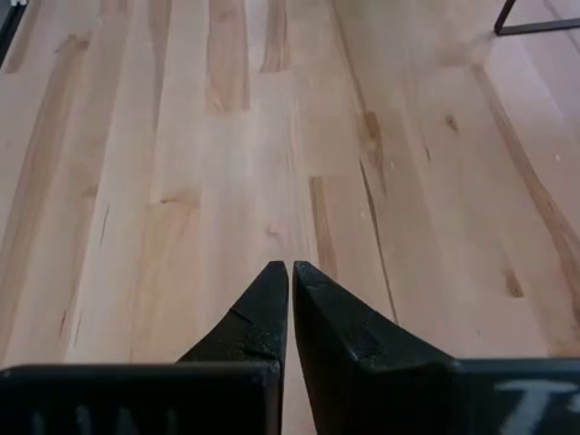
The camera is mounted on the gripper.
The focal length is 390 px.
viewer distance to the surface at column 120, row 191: 32.1 cm
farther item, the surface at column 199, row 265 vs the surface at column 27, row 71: The surface at column 27, row 71
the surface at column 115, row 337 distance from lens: 26.0 cm
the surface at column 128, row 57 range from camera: 41.1 cm
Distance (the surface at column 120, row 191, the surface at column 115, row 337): 12.3 cm
